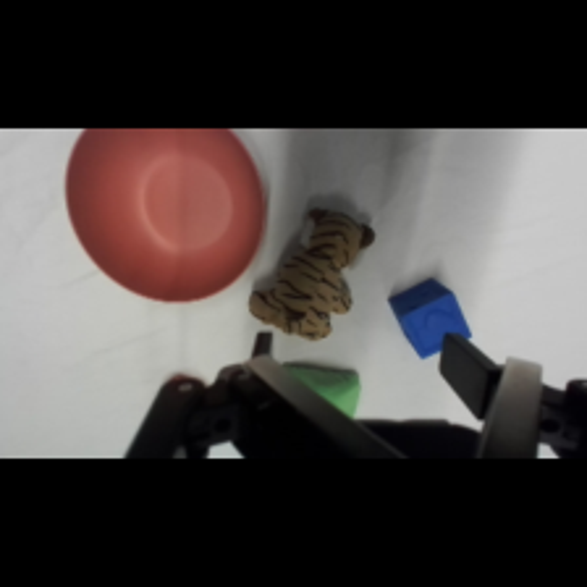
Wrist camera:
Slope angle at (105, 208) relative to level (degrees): 66
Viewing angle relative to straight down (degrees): 17
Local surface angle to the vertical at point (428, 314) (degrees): 88
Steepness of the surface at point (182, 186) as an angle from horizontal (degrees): 2
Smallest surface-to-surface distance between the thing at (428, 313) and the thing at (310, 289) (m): 0.041
